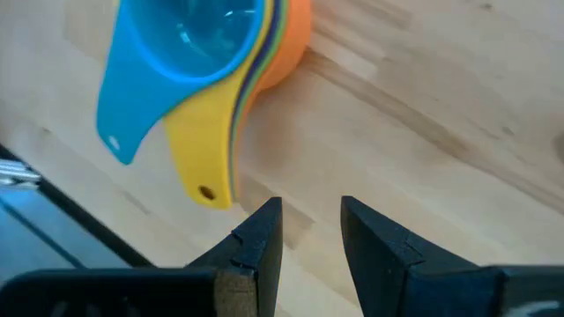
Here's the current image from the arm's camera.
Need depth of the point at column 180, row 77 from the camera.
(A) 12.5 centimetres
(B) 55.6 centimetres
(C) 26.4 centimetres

(A)

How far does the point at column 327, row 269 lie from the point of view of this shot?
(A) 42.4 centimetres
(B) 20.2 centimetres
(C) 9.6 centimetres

(B)

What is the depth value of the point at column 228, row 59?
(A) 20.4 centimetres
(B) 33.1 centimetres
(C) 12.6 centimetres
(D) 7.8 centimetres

(C)

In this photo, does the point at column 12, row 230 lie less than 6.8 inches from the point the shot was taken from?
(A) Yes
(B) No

(B)

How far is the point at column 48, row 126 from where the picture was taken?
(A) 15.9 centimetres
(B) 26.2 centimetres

(B)

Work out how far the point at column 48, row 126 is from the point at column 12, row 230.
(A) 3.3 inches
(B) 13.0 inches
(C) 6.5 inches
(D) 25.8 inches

(C)

